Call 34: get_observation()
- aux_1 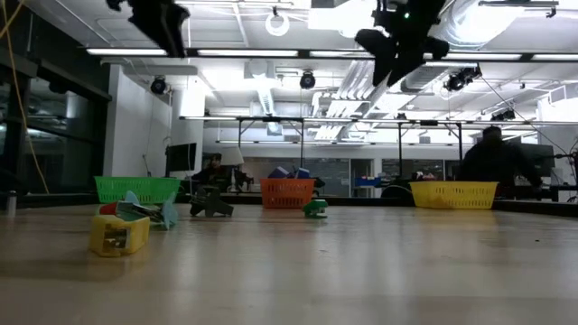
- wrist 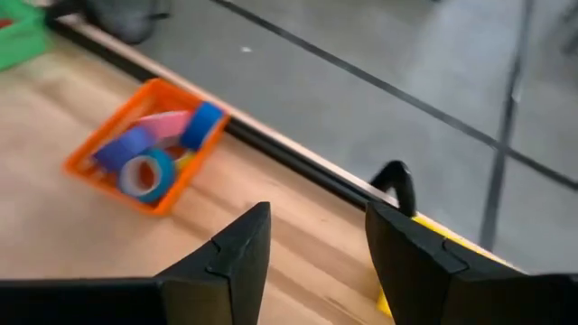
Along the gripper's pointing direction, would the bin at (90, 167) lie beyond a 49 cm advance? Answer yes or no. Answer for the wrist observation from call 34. No.
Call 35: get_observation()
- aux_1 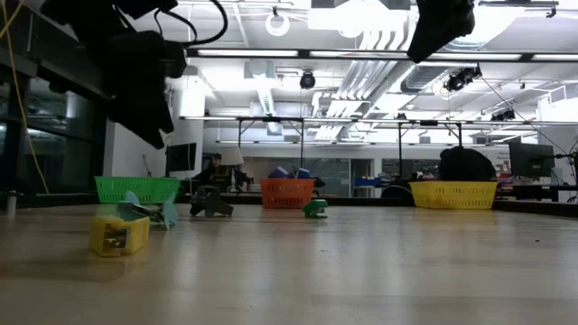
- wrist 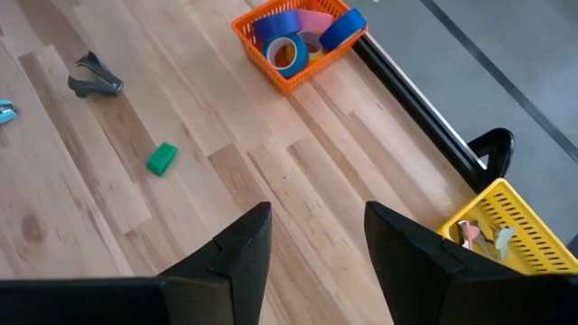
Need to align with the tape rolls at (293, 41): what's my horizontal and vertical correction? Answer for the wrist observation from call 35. Left by 1.2 cm / up by 7.0 cm.
